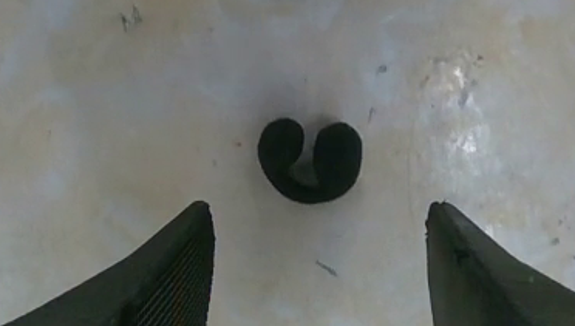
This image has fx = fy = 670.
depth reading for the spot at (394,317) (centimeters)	19.0
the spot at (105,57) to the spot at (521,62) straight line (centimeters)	11.1
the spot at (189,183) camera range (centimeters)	17.9
